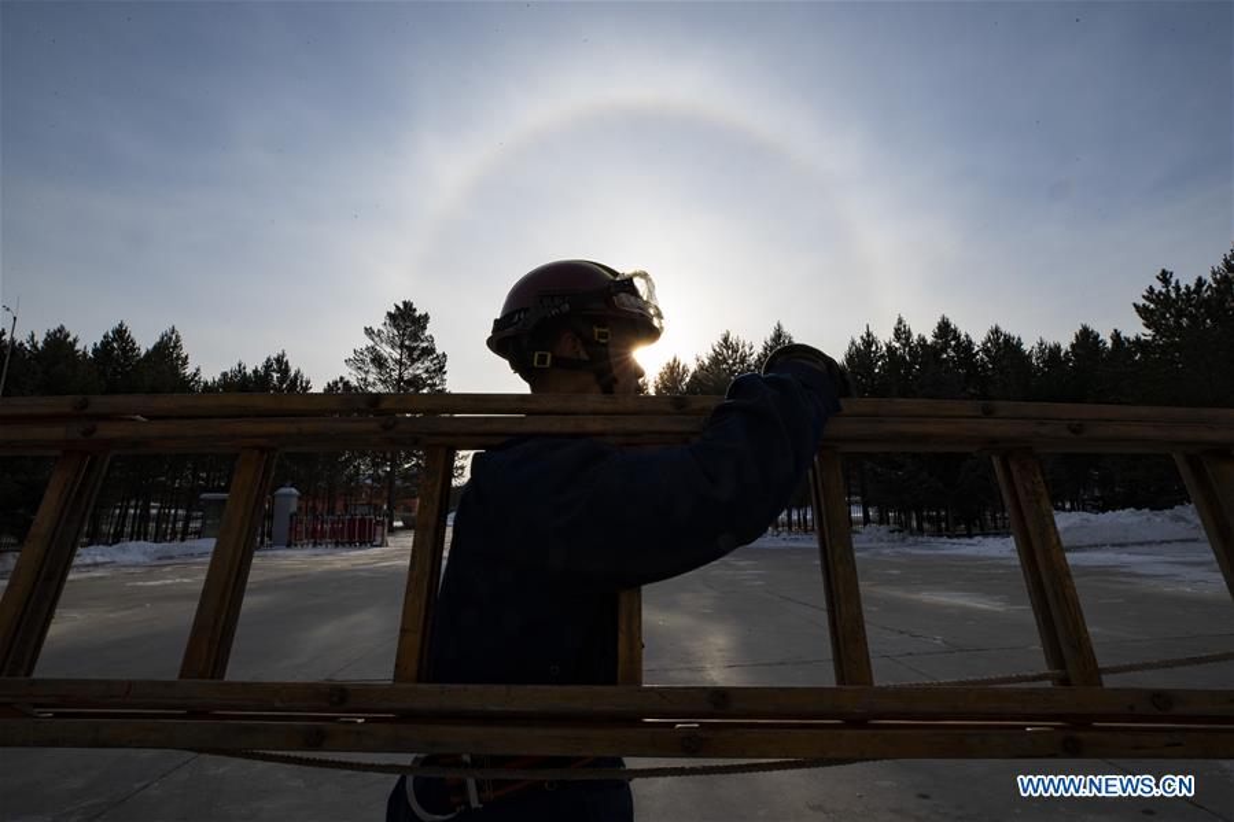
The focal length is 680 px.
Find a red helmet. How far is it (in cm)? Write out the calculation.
Pixel: (574, 308)
Endpoints: (493, 327), (655, 290)
Apparent span = sqrt((655 - 493)**2 + (327 - 290)**2) = 166 px
Actual span ~ 29.0 cm
Distance = focal length * actual span / apparent span = 680 * 29.0 / 166 = 118.8 cm
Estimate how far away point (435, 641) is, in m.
0.971
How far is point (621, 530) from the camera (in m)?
0.826
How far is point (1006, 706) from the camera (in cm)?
87.0
